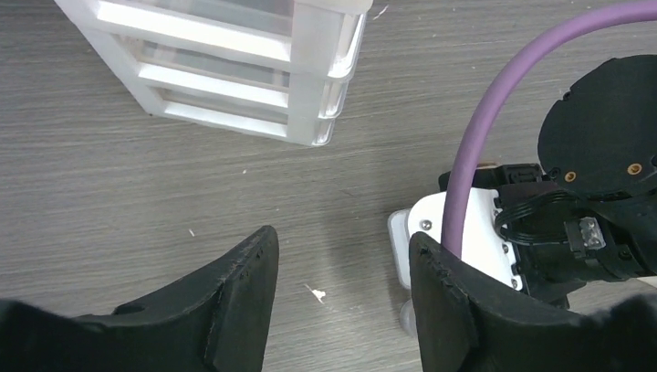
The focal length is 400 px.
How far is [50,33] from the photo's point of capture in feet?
1.21

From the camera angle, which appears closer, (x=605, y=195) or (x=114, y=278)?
(x=605, y=195)

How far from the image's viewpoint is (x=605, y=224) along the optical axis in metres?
0.19

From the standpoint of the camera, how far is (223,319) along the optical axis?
3.26 inches

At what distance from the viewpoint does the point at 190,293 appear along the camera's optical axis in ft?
0.28

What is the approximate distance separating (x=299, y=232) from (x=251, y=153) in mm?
85

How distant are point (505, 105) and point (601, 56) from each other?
14.6 centimetres

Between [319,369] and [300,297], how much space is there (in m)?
0.06

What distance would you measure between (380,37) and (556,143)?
0.29 m

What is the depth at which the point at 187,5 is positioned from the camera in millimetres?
217

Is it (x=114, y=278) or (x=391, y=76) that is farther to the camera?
(x=391, y=76)

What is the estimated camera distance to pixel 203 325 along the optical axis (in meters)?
0.07

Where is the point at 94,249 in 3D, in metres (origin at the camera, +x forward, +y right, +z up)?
(0.333, -0.193, -0.053)

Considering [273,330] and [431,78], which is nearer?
[273,330]

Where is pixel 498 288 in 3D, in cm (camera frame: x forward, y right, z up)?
(8.7, 3.9, -2.3)

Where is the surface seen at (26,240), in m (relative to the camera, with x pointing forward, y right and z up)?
(0.329, -0.245, -0.045)

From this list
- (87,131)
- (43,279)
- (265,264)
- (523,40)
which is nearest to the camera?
(265,264)

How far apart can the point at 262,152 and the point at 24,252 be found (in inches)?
8.18

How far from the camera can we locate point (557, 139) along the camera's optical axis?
15.7cm

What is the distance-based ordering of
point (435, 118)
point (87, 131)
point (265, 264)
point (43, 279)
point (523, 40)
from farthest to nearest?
point (523, 40) → point (435, 118) → point (87, 131) → point (43, 279) → point (265, 264)

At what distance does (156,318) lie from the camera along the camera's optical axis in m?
0.07

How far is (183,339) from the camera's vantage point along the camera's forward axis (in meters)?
0.06

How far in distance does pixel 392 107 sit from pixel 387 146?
4.2cm
